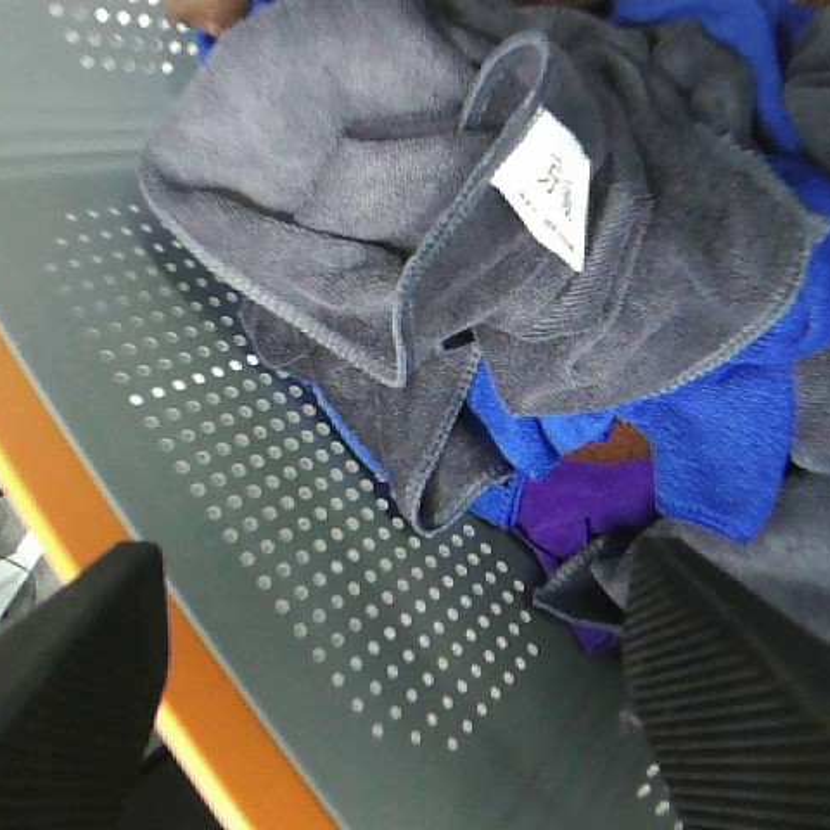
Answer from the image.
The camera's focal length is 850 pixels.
### If I'm the end effector, what's the offset to the towel at 346,191 from my fingertips?
A. 0.012 m to the left / 0.032 m down / 0.168 m forward B. 0.012 m to the left / 0.032 m up / 0.168 m forward
B. 0.012 m to the left / 0.032 m up / 0.168 m forward

### What left-right shift would put the TCP in line with the basket at 277,519?
A. 0.041 m to the left B. 0.041 m to the right
A. 0.041 m to the left

### The blue cloth at 709,450: left or right of the hand?
A. left B. right
B. right

### How far does the TCP still need to travel forward to reach the level of the purple cloth at 590,509?
A. 0.371 m B. 0.201 m C. 0.109 m
B. 0.201 m

### Forward gap along the gripper's pointing direction between gripper tips and the basket at 277,519?
A. 0.176 m B. 0.103 m
A. 0.176 m

### How far must I translate sideways so my jaws align with the purple cloth at 590,509?
A. 0.082 m to the left B. 0.082 m to the right
B. 0.082 m to the right

